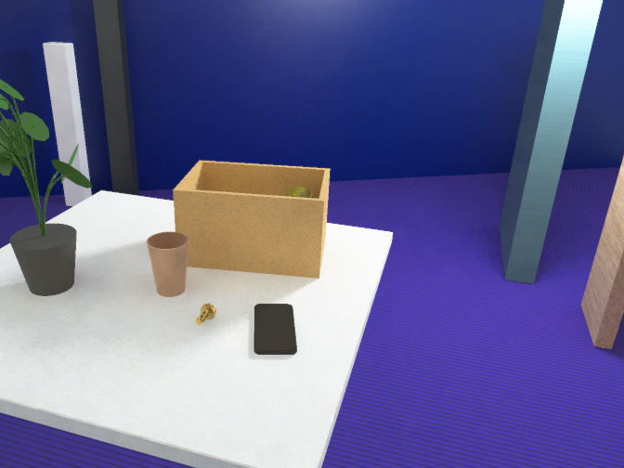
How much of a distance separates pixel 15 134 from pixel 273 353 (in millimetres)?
589

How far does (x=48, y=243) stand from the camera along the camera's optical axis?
1.01 metres

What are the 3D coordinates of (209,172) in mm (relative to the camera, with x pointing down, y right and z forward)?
(-142, -236, 1292)

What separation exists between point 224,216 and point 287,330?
28.2cm

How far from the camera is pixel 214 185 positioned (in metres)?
1.30

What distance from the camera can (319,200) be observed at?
1.10m

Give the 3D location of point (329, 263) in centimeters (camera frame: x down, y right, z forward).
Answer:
(6.3, 3.6, 122.9)

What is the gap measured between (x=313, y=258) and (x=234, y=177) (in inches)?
11.48

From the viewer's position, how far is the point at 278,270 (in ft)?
3.83

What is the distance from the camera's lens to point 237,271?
1174 millimetres

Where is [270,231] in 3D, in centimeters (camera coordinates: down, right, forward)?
(-0.5, -8.3, 113.1)

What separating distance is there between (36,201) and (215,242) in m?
0.35

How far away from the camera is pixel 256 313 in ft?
3.35

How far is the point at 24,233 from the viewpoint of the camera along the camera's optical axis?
1045 millimetres

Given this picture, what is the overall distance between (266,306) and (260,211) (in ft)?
0.64

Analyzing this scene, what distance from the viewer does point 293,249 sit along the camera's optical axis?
3.751ft

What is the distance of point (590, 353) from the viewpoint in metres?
2.16
